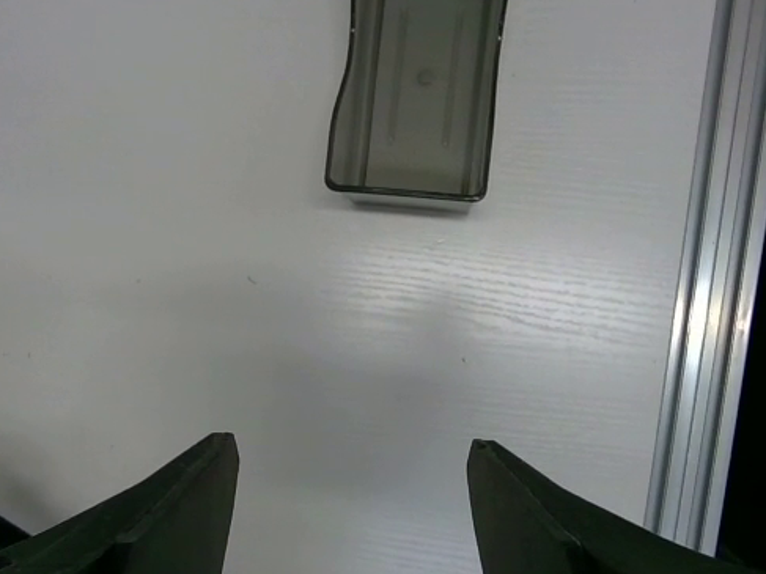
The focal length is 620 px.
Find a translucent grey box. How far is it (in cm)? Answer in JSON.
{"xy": [419, 90], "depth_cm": 36.0}
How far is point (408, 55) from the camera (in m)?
0.359
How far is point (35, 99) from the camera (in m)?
0.391
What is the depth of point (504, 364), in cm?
36.8
